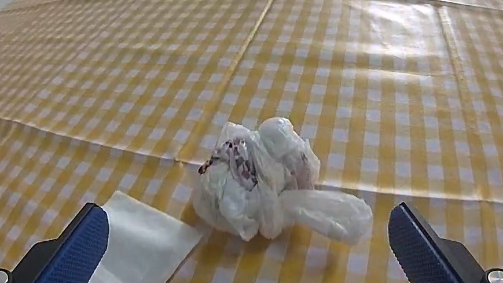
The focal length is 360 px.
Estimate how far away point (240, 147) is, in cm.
16.8
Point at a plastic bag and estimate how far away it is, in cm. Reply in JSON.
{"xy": [255, 186], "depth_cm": 16.2}
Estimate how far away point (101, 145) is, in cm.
25.3
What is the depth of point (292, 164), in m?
0.170
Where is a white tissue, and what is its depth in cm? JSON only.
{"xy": [149, 243], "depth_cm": 18.5}
